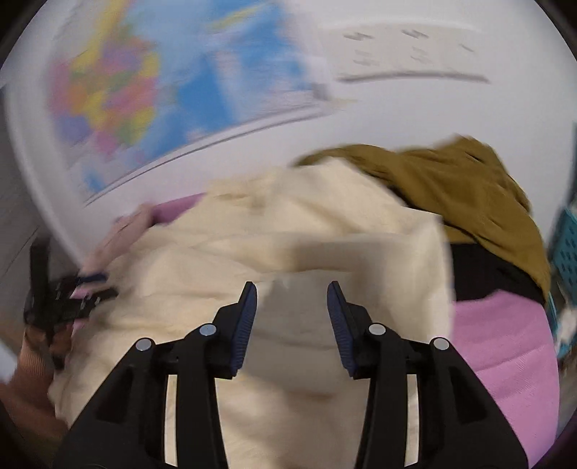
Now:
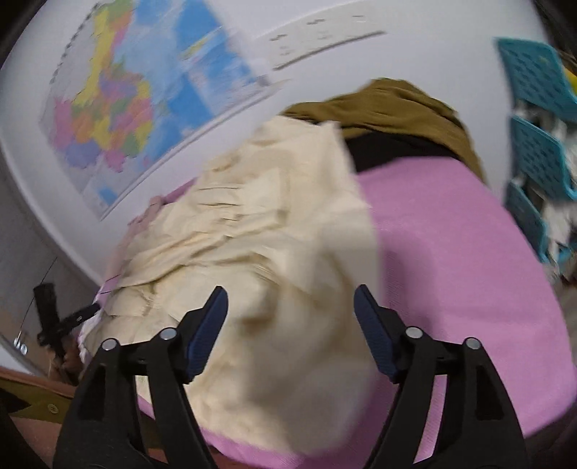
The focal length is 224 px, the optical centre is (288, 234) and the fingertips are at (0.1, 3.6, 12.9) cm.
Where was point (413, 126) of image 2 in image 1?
[522, 253]
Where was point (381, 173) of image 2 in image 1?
[475, 305]
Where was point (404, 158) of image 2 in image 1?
[501, 292]
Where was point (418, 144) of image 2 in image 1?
[519, 280]
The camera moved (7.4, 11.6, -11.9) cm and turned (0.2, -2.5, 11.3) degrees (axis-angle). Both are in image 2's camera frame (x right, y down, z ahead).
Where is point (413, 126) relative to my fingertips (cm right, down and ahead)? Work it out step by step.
Match in image 1: (522, 253)
Lens distortion: too large to triangulate
Estimated depth ≈ 23.5 cm
Right of the camera ≈ 16.4 cm
Down from the camera ≈ -14.2 cm
Offset = (right, down, depth) − fingertips = (16.4, -14.2, 23.5) − (0.1, 3.6, 12.9) = (16.3, -17.8, 10.6) cm
Between the fingers? no
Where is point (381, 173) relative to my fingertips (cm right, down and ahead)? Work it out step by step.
Match in image 1: (475, 305)
Lens distortion: too large to triangulate
Estimated depth ≈ 25.8 cm
Right of the camera ≈ 11.7 cm
Down from the camera ≈ -7.7 cm
Offset = (right, down, depth) − fingertips = (11.7, -7.7, 25.8) − (0.1, 3.6, 12.9) = (11.6, -11.3, 12.9) cm
Between the fingers? no
